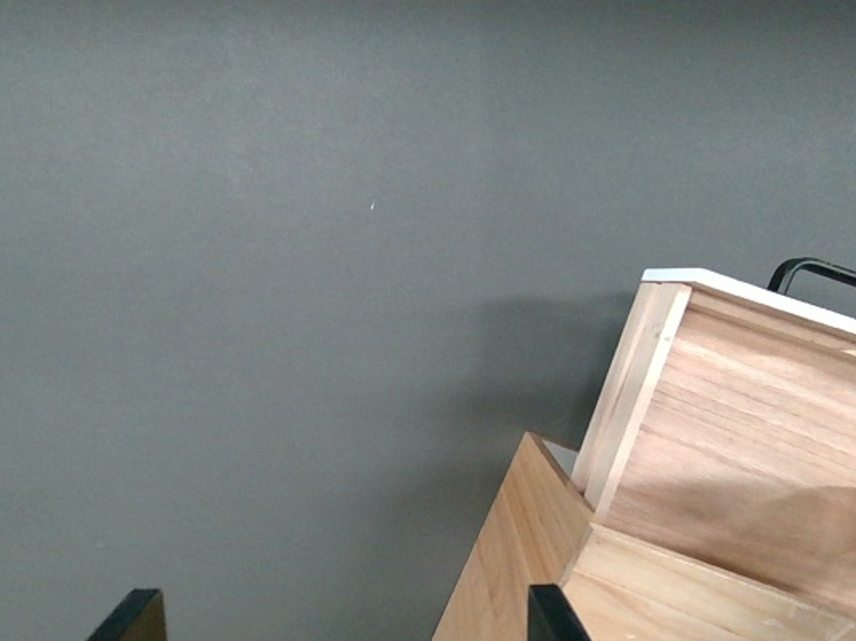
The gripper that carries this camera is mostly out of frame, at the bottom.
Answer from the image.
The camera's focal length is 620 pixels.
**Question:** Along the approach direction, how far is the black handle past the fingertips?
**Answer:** 275 millimetres

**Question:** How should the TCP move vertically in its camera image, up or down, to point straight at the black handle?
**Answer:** up

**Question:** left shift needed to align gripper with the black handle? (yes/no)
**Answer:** no

